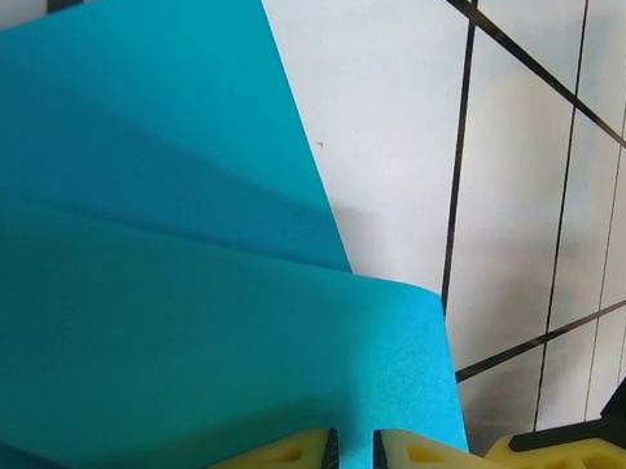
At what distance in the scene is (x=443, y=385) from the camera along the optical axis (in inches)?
3.92

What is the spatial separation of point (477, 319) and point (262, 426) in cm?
9.8

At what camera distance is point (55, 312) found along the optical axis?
2.25 inches

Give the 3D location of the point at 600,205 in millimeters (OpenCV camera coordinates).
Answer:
(152, -16, 261)

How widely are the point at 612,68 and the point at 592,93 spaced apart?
0.117ft

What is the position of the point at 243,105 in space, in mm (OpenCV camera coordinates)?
(-10, -18, 75)

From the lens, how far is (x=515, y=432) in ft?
0.641

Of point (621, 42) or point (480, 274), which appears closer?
point (480, 274)

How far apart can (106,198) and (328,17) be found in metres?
0.054

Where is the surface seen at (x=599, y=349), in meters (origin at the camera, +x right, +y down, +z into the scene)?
(0.176, 0.070, 0.299)

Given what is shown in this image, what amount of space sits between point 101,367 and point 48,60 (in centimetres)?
3.4

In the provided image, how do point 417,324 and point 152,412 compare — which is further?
point 417,324

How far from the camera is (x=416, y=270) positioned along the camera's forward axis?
4.90 inches

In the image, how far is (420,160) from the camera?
0.397 ft

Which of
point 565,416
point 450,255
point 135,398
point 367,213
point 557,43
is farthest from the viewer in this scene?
point 565,416

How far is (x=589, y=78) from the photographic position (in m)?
0.221

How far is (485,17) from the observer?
5.48 inches

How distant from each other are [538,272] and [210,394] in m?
0.162

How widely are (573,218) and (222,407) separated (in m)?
0.204

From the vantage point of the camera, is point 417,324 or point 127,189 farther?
point 417,324

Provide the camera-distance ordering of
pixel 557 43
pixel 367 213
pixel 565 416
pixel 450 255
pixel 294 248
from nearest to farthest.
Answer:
pixel 294 248 < pixel 367 213 < pixel 450 255 < pixel 557 43 < pixel 565 416

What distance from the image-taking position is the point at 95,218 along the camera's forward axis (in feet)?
0.202

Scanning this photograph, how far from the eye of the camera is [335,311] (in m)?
0.082
